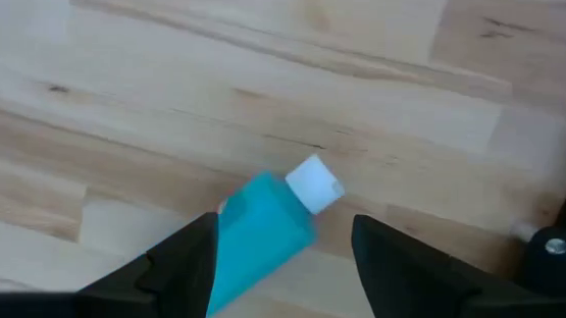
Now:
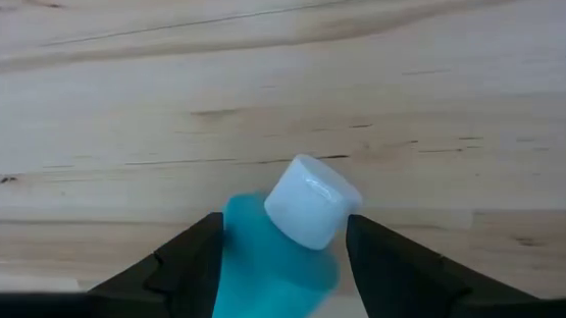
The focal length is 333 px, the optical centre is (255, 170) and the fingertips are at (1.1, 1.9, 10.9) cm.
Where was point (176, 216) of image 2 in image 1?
[202, 159]
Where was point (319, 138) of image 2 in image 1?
[312, 131]
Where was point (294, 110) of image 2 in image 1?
[301, 109]
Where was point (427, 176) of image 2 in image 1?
[368, 175]
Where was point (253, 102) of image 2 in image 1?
[277, 95]
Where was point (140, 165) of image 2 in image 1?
[181, 113]
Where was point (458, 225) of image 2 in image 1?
[378, 211]
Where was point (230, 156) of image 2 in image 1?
[251, 126]
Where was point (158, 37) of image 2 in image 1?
[219, 28]
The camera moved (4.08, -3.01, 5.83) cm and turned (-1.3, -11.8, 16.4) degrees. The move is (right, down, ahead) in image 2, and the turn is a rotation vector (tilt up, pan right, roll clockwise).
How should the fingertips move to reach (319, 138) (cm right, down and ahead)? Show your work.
Same point in image 1: (312, 131)
Lens distortion: small
Without the rotation = (312, 131) rotated by (1.3, 11.8, -16.4) degrees = (370, 95)
Shift in x = 370 - 319 = 51 px
Pixels from centre = 370 - 255 = 115 px
Depth = (focal length * move right - pixels from centre * move ahead) / shift = (333 * 4.08 - 115 * 5.83) / 51 = (1358.64 - 670.45) / 51 = 688.19 / 51 = 13.5 cm
Right of the camera = (x - centre x) * depth / focal length = (319 - 255) * 13.5 / 333 = 2.6 cm
Down from the camera = (y - centre y) * depth / focal length = (138 - 170) * 13.5 / 333 = -1.3 cm
Offset = (right, down, depth) - fingertips = (2.6, -1.3, 13.5) - (1.1, 1.9, 10.9) = (1.5, -3.2, 2.6) cm
Between the fingers? no
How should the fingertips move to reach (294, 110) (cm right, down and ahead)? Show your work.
Same point in image 1: (301, 109)
Lens distortion: small
Without the rotation = (301, 109) rotated by (1.3, 11.8, -16.4) degrees = (352, 77)
Shift in x = 352 - 294 = 58 px
Pixels from centre = 352 - 255 = 97 px
Depth = (focal length * move right - pixels from centre * move ahead) / shift = (333 * 4.08 - 97 * 5.83) / 58 = (1358.64 - 565.51) / 58 = 793.13 / 58 = 13.7 cm
Right of the camera = (x - centre x) * depth / focal length = (294 - 255) * 13.7 / 333 = 1.6 cm
Down from the camera = (y - centre y) * depth / focal length = (110 - 170) * 13.7 / 333 = -2.5 cm
Offset = (right, down, depth) - fingertips = (1.6, -2.5, 13.7) - (1.1, 1.9, 10.9) = (0.5, -4.4, 2.8) cm
Between the fingers? no
